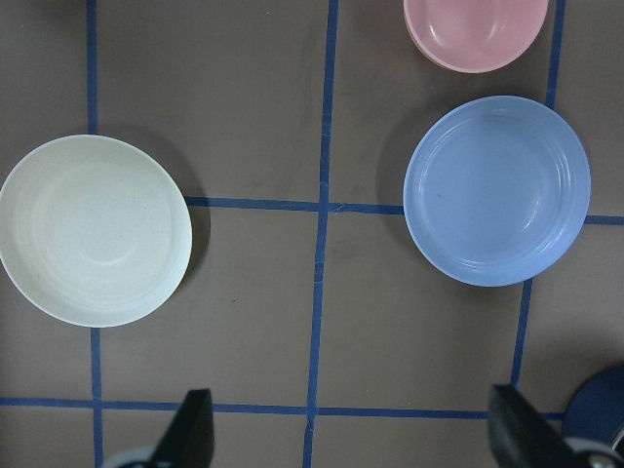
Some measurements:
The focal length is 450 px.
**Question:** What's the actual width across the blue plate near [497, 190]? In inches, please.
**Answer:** About 7.9 inches, judging by the image.

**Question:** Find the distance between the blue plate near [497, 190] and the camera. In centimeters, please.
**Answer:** About 49.5 centimeters from the camera.

